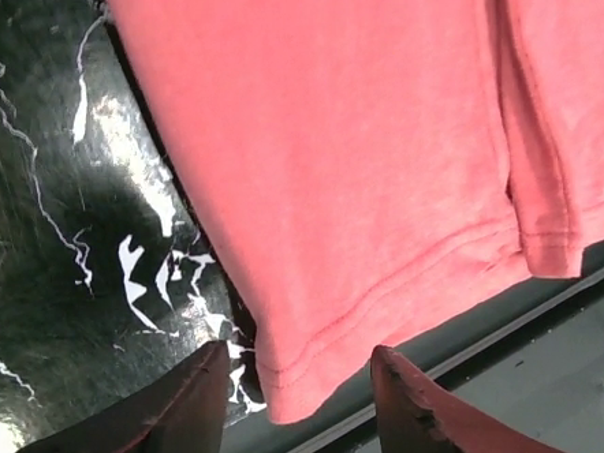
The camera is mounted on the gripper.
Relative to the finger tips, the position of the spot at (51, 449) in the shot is lower.
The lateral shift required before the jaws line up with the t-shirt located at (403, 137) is 4 cm right.
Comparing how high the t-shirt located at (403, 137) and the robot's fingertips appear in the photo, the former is higher.
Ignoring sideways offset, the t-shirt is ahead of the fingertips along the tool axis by 10 cm.
